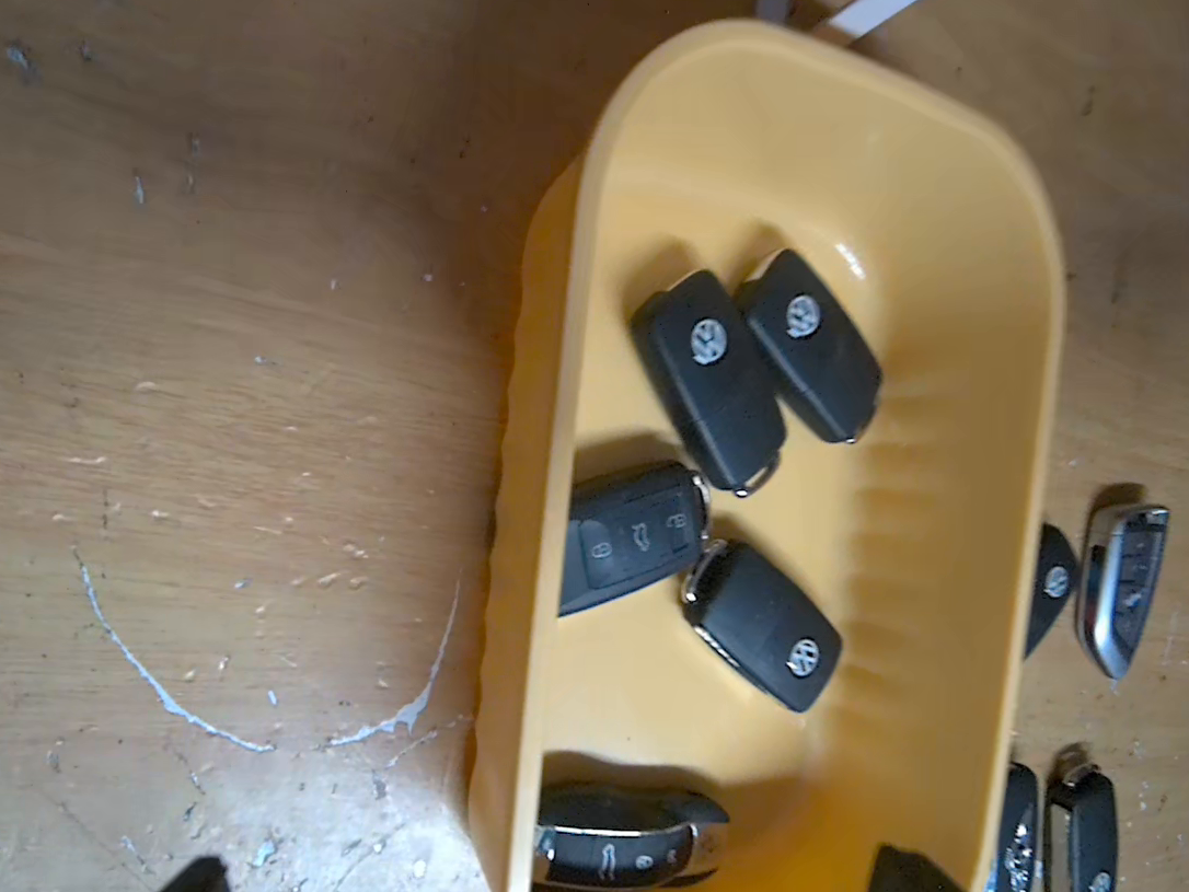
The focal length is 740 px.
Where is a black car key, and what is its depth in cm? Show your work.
Location: (694, 344)
Opposite edges: (667, 291), (762, 480)
Span in pixels = sqrt((762 - 667)^2 + (480 - 291)^2) = 212 px
Actual span ≈ 6.7 cm
Depth = focal length * actual span / span in pixels = 740 * 6.7 / 212 = 23.4 cm
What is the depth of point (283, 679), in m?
0.206
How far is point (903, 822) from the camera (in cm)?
25.2
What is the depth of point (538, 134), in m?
0.223
